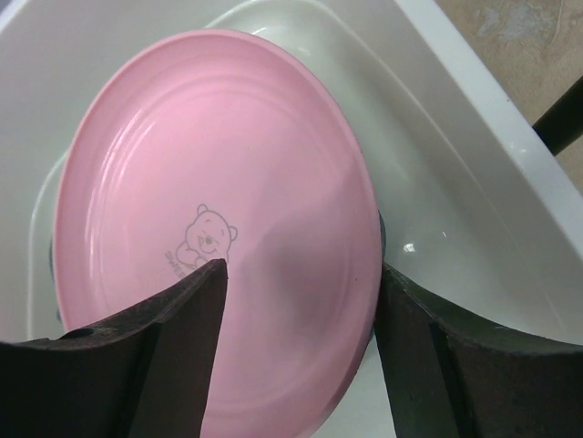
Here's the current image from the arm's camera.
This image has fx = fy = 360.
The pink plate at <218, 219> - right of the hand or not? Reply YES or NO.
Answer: NO
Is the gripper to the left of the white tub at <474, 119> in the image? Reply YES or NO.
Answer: YES
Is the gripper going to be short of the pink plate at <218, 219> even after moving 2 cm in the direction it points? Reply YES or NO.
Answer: YES
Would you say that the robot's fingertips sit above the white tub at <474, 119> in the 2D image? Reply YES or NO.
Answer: NO
